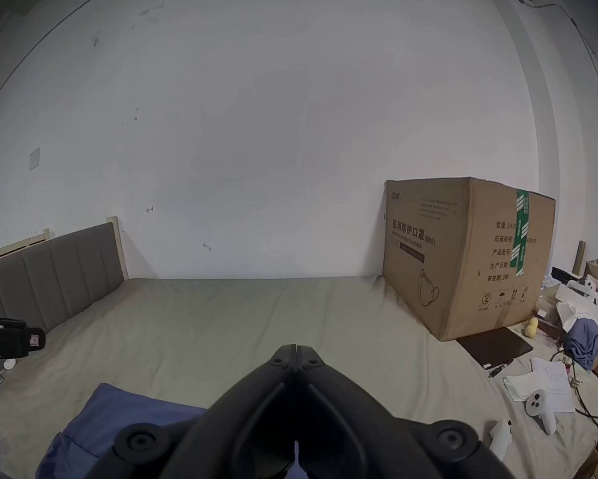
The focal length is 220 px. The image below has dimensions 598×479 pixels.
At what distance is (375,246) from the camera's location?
3.721 feet

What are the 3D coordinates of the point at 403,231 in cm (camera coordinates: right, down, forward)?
(45.3, -4.1, 91.5)

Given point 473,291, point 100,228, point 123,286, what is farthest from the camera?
point 123,286

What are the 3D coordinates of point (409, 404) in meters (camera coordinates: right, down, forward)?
(0.245, 0.354, 0.363)

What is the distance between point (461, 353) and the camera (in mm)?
496

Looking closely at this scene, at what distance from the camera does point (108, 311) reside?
71.6 centimetres

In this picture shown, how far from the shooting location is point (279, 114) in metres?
0.988

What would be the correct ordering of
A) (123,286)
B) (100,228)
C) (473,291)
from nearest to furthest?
1. (473,291)
2. (100,228)
3. (123,286)

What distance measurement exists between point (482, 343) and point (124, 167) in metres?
1.850

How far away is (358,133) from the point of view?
1.011 metres

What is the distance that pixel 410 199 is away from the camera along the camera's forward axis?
2.747 ft

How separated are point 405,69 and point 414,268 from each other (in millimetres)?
1062

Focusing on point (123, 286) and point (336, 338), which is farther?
point (123, 286)

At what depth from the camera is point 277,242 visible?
112.1 centimetres

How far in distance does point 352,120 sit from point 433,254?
736mm

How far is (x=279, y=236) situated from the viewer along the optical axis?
1.114 m

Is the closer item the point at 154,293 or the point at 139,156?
the point at 154,293

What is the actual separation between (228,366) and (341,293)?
584mm

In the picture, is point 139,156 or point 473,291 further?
point 139,156

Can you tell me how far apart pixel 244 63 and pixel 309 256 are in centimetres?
108.0

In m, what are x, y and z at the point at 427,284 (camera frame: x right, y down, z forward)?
(0.453, 0.152, 0.701)

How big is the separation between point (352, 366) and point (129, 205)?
1364 mm

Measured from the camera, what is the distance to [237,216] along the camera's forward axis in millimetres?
1090
